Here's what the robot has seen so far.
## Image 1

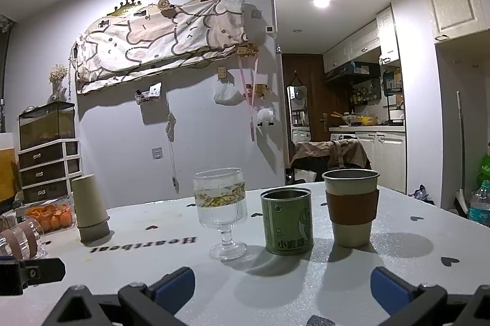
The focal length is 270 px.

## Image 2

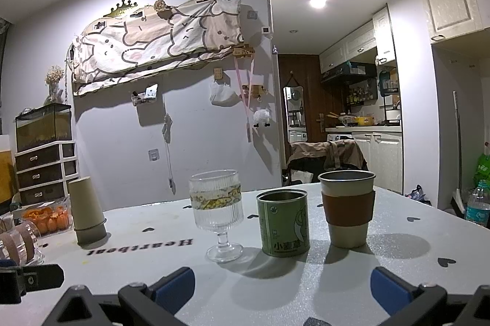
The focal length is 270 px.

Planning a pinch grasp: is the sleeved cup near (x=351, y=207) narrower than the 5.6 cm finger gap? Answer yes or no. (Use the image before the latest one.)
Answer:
No
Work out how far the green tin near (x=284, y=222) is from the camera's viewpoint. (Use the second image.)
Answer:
The distance from the camera to the green tin near (x=284, y=222) is 36.2 cm.
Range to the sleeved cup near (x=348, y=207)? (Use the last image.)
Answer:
The sleeved cup near (x=348, y=207) is at a depth of 36.2 cm.
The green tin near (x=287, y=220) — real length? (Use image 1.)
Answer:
Tip to tip, the green tin near (x=287, y=220) measures about 10.4 cm.
